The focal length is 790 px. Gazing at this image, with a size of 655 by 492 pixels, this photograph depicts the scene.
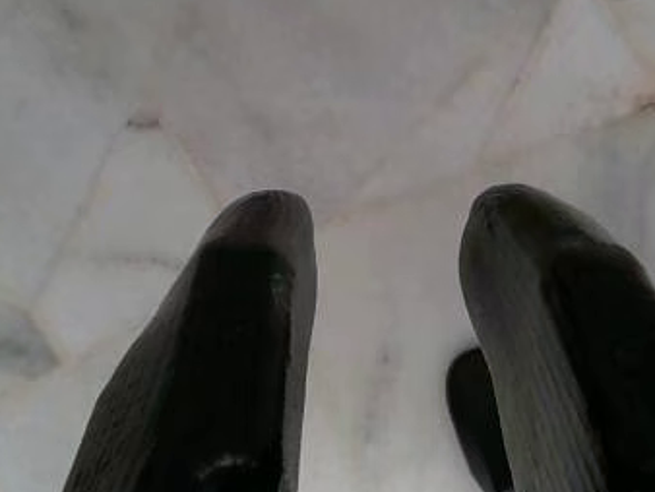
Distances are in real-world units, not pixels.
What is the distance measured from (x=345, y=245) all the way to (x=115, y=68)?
10.81 inches

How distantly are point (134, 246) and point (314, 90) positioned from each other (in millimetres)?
216

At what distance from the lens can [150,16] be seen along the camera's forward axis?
726 mm

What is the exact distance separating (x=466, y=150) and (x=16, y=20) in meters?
0.455

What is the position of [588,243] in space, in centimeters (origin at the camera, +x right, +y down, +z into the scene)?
(2.5, 0.0, 7.6)

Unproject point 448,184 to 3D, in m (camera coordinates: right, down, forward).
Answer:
(0.103, -0.053, 0.674)

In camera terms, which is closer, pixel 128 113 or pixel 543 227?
pixel 543 227

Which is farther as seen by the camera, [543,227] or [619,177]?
[619,177]

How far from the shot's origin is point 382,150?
26.92 inches

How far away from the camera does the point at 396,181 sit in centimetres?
68.1

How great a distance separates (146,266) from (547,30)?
0.411 meters

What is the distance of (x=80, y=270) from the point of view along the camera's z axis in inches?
28.78

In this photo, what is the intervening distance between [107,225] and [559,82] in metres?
0.422

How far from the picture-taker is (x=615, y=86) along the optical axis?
653 millimetres

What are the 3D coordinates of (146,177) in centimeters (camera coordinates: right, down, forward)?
(-16.5, -6.4, 72.1)

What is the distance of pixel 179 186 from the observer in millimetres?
716

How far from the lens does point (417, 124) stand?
67.9cm

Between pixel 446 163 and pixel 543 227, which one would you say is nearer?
pixel 543 227

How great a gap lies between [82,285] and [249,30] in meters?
0.279

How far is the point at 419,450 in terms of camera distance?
0.667 metres

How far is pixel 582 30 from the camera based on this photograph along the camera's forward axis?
65.8 cm
